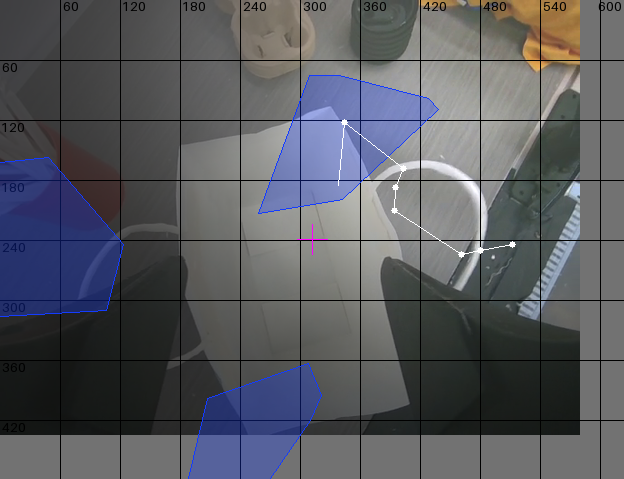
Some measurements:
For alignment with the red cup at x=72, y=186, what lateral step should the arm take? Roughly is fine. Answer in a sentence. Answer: The off-center distance of the red cup at x=72, y=186 from the gripper centerline is 24 cm to the left.
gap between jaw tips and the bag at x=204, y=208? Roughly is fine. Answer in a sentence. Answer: The gap between the jaw tips and the bag at x=204, y=208 is about 18 cm.
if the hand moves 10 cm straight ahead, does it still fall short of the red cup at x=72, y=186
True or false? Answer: true
